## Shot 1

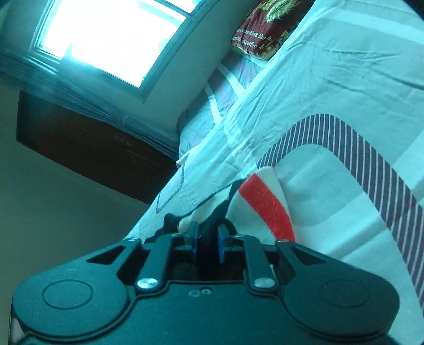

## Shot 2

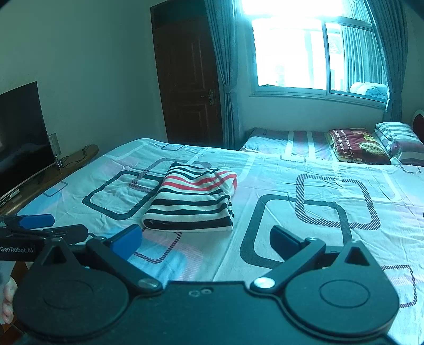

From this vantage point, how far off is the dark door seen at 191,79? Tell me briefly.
About 2.18 m.
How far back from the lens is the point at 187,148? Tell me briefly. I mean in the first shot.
Estimated at 1.22 m.
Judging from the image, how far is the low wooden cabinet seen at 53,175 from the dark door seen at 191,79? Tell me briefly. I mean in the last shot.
Close to 1.84 m.
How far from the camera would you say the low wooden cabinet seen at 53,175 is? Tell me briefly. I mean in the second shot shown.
Maybe 1.21 m.
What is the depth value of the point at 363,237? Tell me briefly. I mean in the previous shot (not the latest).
Looks like 0.09 m.
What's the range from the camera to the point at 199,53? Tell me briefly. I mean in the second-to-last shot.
Approximately 1.39 m.
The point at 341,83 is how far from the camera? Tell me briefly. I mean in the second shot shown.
Depth: 2.42 m.
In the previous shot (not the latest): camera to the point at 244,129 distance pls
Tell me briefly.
Depth: 0.25 m.
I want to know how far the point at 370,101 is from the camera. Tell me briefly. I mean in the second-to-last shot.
Its depth is about 0.11 m.
